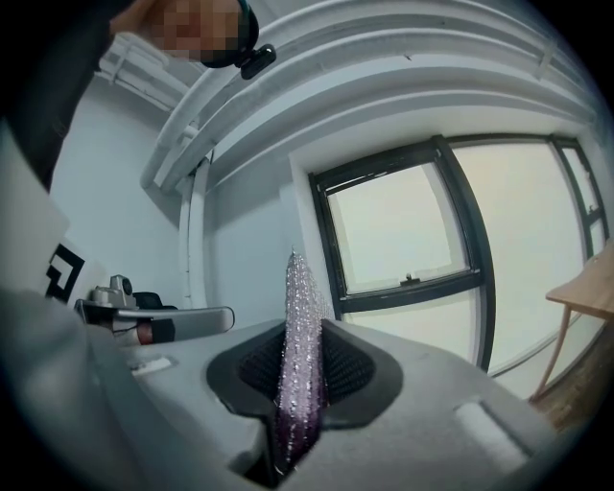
the spot at pixel (327, 239) depth: 0.879 m
nearer item, the spot at pixel (226, 313) vs the spot at pixel (439, 208): the spot at pixel (226, 313)
the spot at pixel (214, 181) vs the spot at pixel (332, 240) nearer camera: the spot at pixel (332, 240)
3D dist the spot at pixel (226, 313) to the spot at pixel (194, 153): 1.083 m
the spot at pixel (332, 240) to the spot at pixel (214, 181) dist: 1.076 m
depth at the spot at pixel (194, 153): 0.684 m
the spot at pixel (295, 140) distance from lens: 0.725 m
